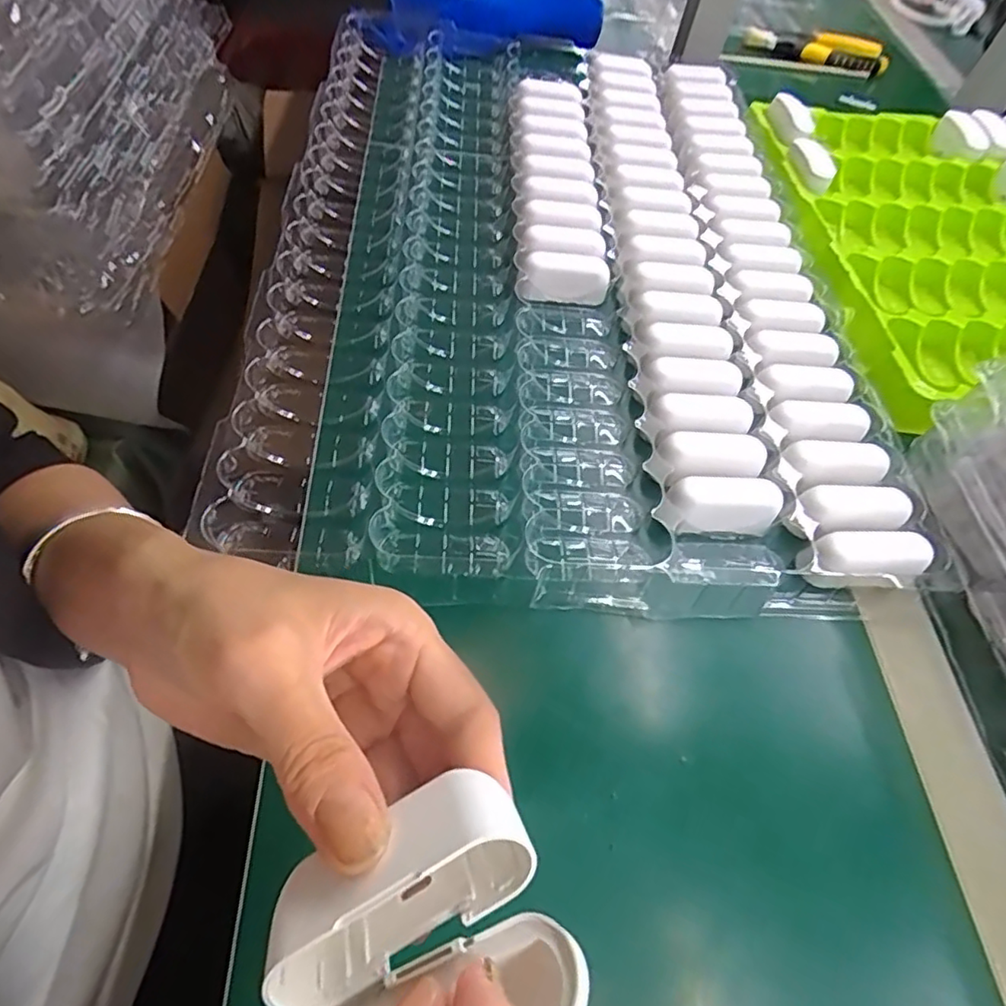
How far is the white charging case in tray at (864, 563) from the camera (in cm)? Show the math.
Edge pixels: (795, 559), (933, 559)
Physical size ≈ 7.3 cm
Size in the image = 933 - 795 = 138 px
Focal length ≈ 600 px
Depth = focal length × physical size / size in the image = 600 × 7.3 / 138 = 31.7 cm
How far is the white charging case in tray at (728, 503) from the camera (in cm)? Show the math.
Edge pixels: (658, 506), (781, 509)
Physical size ≈ 6.8 cm
Size in the image = √((781 - 658)² + (509 - 506)²) = 123 px
Depth = focal length × physical size / size in the image = 600 × 6.8 / 123 = 33.2 cm
